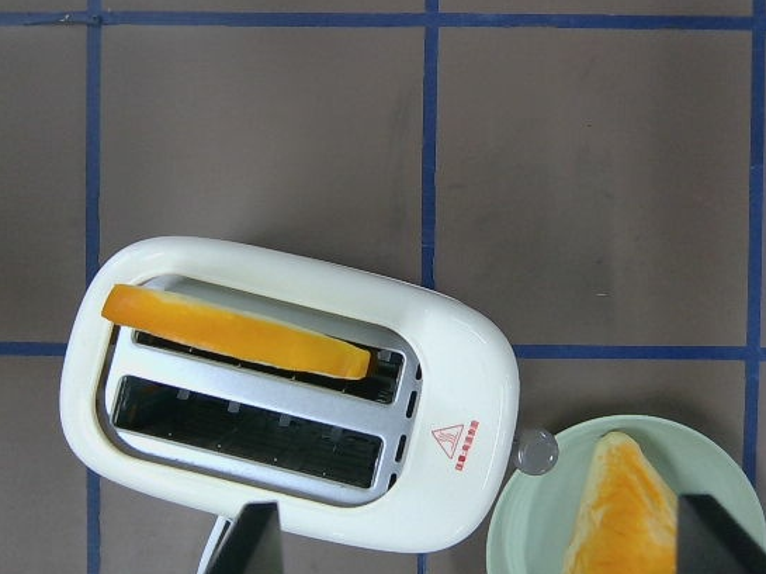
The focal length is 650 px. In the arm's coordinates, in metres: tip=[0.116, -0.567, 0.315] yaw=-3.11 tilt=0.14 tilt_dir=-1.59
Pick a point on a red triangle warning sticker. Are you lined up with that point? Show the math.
Red triangle warning sticker: at (451, 436)
Going straight down, the gripper lands at: (450, 406)
Gap right in the picture: about 0.000 m
Gap up in the picture: about -0.015 m
Picture right, in the arm's axes = (cos(yaw), sin(yaw)) = (cos(-3.11), sin(-3.11)) = (-1.000, -0.032)
Picture up, in the arm's axes = (-sin(yaw), cos(yaw)) = (0.032, -1.000)
Move = gap right * picture right + gap up * picture up = 0.000 * (-1.000, -0.032) + (-0.015) * (0.032, -1.000) = (0.000, 0.015) m
Target = tip + move = (0.116, -0.567) + (0.000, 0.015) = (0.116, -0.552) m
Length of the move = sqrt(0.000^2 + 0.015^2) = 0.015 m
Lined up (within 0.02 m)? 0.015 < 0.02, so yes
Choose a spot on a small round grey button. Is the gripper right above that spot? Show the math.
Small round grey button: at (534, 452)
Going straight down, the gripper lands at: (450, 406)
Gap right in the picture: about 0.043 m
Gap up in the picture: about -0.028 m
Picture right, in the arm's axes = (cos(yaw), sin(yaw)) = (cos(-3.11), sin(-3.11)) = (-1.000, -0.032)
Picture up, in the arm's axes = (-sin(yaw), cos(yaw)) = (0.032, -1.000)
Move = gap right * picture right + gap up * picture up = 0.043 * (-1.000, -0.032) + (-0.028) * (0.032, -1.000) = (-0.044, 0.027) m
Target = tip + move = (0.116, -0.567) + (-0.044, 0.027) = (0.072, -0.540) m
Length of the move = sqrt((-0.044)^2 + 0.027^2) = 0.052 m
Lined up (within 0.02 m)? 0.052 >= 0.02, so no
